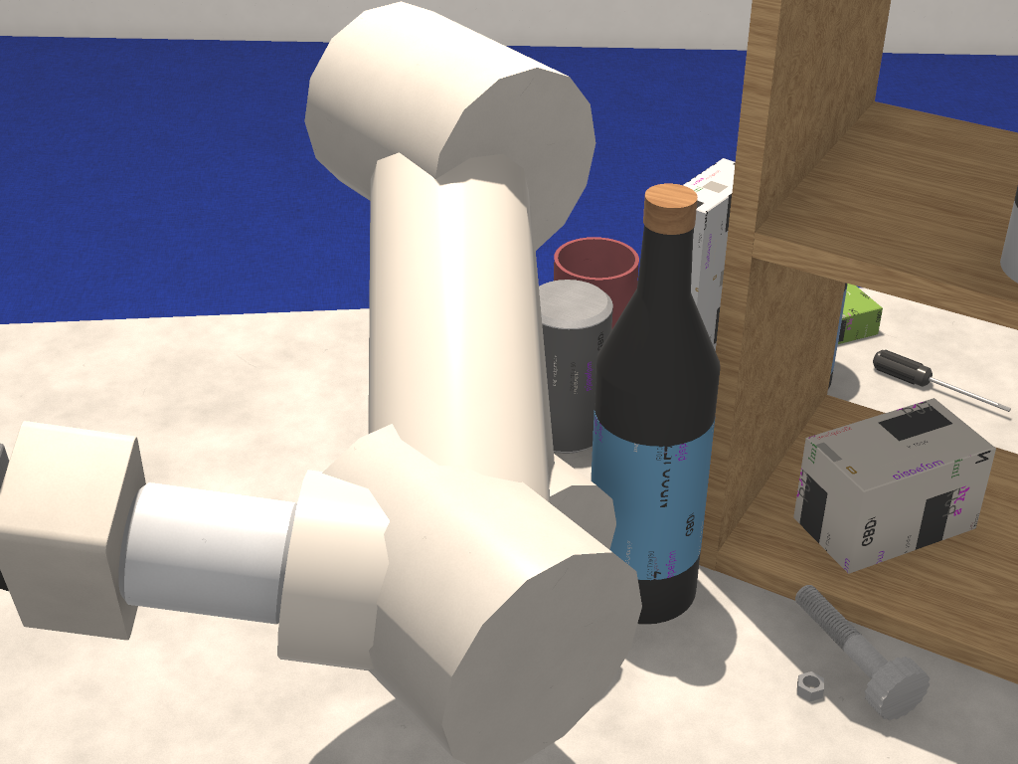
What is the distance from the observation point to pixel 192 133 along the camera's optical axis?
3.284 metres

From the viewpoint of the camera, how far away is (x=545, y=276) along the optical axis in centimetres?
276.9

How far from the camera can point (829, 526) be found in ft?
3.214

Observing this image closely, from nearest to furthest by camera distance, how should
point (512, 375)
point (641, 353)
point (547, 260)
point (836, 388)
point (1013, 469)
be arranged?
point (512, 375) < point (641, 353) < point (1013, 469) < point (836, 388) < point (547, 260)

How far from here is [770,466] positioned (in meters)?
1.052

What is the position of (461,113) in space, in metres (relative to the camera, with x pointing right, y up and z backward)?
(-0.022, 0.122, -0.652)

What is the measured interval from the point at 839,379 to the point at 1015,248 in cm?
40.4

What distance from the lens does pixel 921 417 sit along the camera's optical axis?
998mm

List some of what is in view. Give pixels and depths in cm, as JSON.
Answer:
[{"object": "screwdriver", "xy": [918, 374], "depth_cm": 117.5}, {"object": "box", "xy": [892, 483], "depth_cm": 94.0}]

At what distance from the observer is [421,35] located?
700mm

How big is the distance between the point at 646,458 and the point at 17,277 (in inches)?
85.05

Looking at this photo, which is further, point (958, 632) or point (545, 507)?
point (958, 632)

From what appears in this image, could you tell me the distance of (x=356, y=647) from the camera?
56.2 cm

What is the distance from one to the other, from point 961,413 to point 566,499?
18.06 inches

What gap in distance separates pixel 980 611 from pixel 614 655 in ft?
1.465

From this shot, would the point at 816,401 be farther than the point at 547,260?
No

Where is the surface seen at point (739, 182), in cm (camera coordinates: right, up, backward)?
(13.4, 11.6, -83.4)

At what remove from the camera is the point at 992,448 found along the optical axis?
3.182 feet
